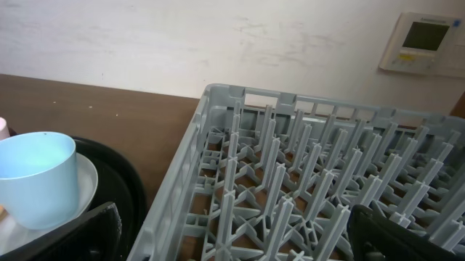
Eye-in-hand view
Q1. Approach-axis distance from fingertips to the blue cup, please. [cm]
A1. 9.5 cm.

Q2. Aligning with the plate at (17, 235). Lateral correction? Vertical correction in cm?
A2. 22.1 cm to the left, then 13.0 cm down.

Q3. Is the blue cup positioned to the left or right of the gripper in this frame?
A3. Left.

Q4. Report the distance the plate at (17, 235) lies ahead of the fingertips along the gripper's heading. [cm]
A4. 10.1 cm.

